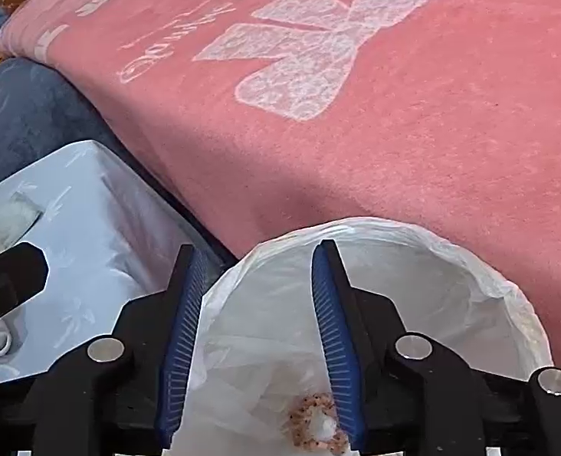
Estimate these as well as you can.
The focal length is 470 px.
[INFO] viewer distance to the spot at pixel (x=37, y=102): 30.3 inches
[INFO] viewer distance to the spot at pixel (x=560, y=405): 2.8 inches
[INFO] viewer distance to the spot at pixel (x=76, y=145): 22.5 inches
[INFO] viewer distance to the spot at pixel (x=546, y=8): 15.1 inches
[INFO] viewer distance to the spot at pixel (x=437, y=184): 12.2 inches
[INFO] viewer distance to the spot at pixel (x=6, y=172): 29.8 inches
